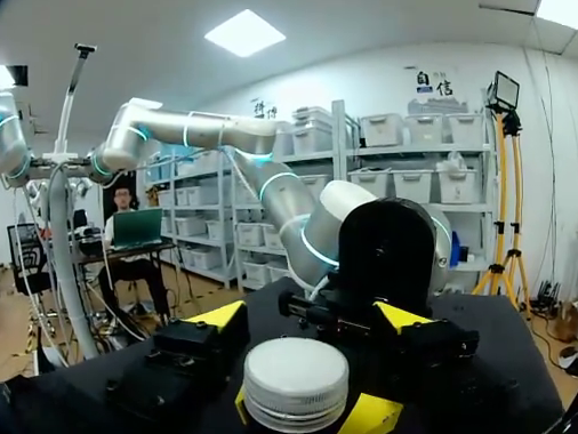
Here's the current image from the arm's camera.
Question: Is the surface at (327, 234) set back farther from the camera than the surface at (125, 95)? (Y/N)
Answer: N.

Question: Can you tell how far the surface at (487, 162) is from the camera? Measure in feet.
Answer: Approximately 4.5ft.

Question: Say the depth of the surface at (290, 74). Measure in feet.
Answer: Approximately 8.5ft.

